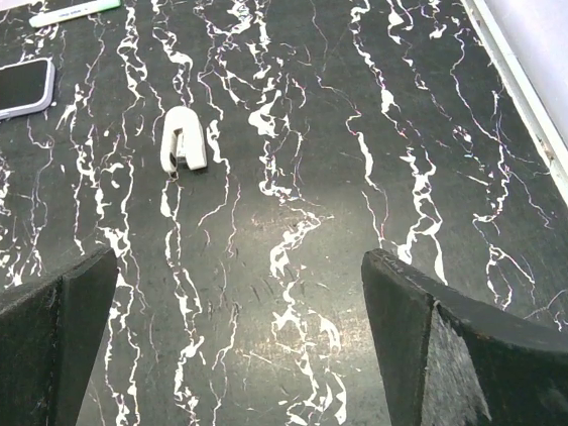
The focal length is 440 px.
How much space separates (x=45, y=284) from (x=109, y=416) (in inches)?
11.75

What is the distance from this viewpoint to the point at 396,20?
0.479 meters

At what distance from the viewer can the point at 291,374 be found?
1.136ft

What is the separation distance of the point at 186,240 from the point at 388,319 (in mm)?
305

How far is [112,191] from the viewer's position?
435 mm

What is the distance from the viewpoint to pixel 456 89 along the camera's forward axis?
0.435 m

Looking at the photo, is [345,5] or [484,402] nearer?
[484,402]

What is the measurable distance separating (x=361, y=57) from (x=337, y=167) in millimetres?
135

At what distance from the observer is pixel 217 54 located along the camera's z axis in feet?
1.617

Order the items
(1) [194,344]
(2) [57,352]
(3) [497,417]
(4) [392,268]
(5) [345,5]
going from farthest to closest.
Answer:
(5) [345,5]
(1) [194,344]
(4) [392,268]
(2) [57,352]
(3) [497,417]

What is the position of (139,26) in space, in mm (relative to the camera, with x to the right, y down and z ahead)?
(-180, -231, 529)

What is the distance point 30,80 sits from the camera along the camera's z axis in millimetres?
504

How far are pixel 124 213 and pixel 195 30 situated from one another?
24.1cm

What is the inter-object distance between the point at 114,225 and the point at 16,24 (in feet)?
1.183

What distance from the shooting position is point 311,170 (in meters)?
0.418

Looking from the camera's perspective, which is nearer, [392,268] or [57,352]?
[57,352]

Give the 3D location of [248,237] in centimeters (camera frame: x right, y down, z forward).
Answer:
(-3.3, 2.2, 39.7)

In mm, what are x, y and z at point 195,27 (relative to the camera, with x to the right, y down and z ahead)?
(-107, -222, 515)

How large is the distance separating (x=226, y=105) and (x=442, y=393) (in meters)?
0.412

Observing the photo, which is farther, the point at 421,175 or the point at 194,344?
the point at 421,175

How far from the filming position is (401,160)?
0.411m

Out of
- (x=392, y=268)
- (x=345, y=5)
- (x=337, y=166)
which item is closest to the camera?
(x=392, y=268)

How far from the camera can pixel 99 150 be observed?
0.458 m
